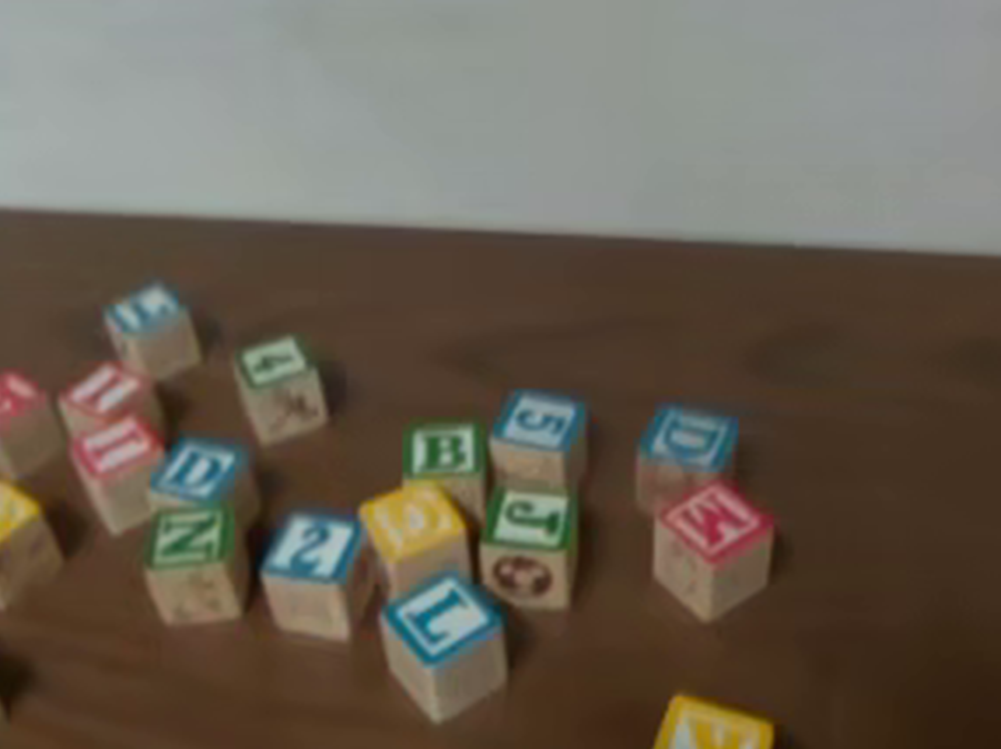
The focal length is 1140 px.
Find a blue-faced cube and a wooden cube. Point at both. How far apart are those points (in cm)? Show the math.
Blue-faced cube: at (439, 621), depth ≈ 36.4 cm
Wooden cube: at (712, 747), depth ≈ 31.9 cm
Offset in the image plane ≈ 8.1 cm
Depth offset = 36.4 − 31.9 = 4.5 cm
Straight-line distance = √(offset in the image plane² + depth offset²) = √(8.1² + 4.5²) = 9.3 cm
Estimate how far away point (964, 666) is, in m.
0.365
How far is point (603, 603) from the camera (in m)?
0.401
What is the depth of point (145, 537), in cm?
44.9
